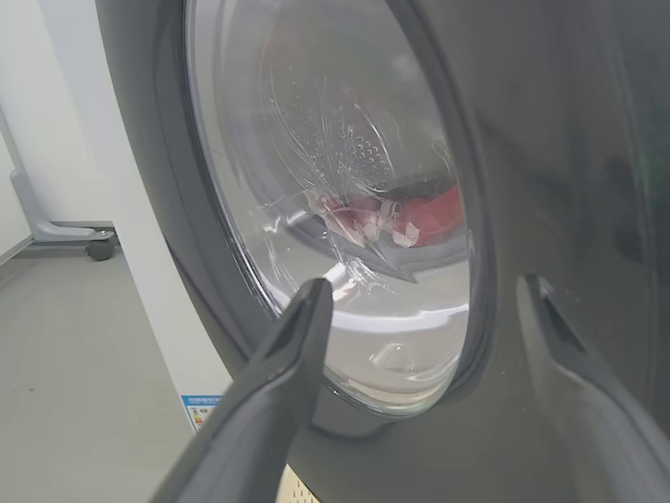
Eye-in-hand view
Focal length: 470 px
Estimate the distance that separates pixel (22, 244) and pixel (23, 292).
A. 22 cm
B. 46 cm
A
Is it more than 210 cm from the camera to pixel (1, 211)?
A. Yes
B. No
B
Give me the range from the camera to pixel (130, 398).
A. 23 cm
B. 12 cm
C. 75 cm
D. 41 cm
C
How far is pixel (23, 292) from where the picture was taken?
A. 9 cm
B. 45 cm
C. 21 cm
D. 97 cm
D
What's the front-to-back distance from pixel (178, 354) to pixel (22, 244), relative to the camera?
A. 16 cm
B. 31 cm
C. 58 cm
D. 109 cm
C
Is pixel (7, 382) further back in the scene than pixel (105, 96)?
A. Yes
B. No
A
